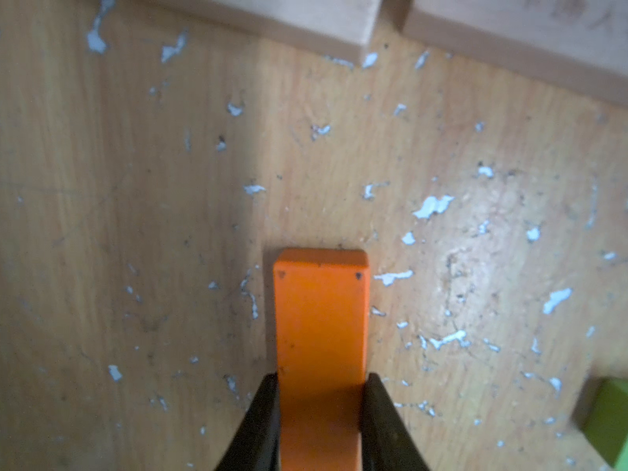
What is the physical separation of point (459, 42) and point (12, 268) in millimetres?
166

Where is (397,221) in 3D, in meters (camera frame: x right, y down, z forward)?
(0.026, -0.004, 0.083)

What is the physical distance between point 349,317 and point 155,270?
0.234 ft

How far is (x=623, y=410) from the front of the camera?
80 mm

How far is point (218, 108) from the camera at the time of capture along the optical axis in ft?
0.26

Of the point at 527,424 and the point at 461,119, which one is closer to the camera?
the point at 461,119

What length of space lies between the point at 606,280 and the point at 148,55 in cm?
15.3

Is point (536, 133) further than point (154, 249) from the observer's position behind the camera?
No

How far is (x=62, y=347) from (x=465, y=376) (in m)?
0.16

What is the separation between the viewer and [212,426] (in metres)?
0.11

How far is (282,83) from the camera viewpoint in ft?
0.25

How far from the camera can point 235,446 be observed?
63mm

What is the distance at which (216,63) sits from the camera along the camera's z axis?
0.08 m

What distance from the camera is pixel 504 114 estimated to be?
0.238ft

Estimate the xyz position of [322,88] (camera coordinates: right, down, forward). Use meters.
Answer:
(0.003, -0.039, 0.076)

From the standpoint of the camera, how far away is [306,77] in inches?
2.98
